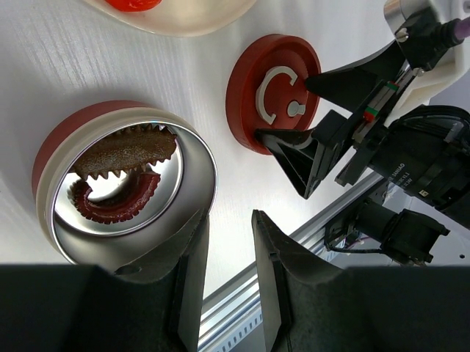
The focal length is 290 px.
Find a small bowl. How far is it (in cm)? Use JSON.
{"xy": [186, 188], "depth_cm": 24.1}
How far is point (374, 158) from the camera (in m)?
0.204
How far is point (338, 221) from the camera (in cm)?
50.1
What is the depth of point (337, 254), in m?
0.571
